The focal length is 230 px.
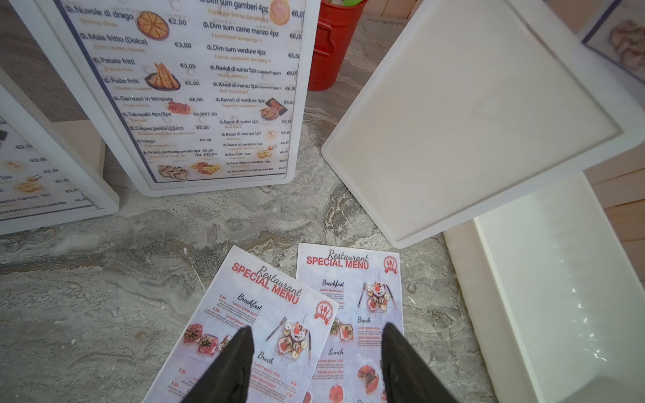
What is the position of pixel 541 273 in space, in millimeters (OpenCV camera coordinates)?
(351, 99, 353)

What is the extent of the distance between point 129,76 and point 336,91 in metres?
0.266

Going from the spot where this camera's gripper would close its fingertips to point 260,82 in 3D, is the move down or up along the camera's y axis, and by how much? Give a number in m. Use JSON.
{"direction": "up", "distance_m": 0.143}

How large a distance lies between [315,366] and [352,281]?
0.094 meters

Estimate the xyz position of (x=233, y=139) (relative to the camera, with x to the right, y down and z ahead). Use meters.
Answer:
(-0.080, -0.059, 0.215)

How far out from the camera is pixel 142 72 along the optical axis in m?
0.153

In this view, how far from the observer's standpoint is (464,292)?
0.298 m

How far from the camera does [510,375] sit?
245 mm

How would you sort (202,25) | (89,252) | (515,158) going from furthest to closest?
(89,252) > (515,158) > (202,25)

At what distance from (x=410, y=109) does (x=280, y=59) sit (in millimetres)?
122

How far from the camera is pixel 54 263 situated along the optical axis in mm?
212

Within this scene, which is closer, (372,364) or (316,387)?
(316,387)

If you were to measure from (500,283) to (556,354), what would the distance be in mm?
202

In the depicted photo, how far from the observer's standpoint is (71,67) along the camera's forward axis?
14.0cm

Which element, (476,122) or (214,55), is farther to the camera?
(476,122)

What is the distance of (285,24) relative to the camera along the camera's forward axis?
153 millimetres

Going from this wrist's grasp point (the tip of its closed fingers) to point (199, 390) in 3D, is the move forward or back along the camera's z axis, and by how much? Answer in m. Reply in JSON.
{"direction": "back", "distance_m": 0.032}

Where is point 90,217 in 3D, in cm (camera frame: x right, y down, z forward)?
(-22.7, 1.1, 22.5)

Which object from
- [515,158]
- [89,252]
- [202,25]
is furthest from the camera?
[89,252]

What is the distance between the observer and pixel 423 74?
0.621 feet

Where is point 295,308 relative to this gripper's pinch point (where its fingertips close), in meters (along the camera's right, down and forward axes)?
(-0.025, 0.057, 0.157)

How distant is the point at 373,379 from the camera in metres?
0.253

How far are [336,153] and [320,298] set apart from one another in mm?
167

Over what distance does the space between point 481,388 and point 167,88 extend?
44.7 centimetres

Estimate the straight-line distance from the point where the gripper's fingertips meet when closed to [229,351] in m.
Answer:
0.035

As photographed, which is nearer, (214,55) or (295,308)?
(214,55)

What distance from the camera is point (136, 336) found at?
21.2cm
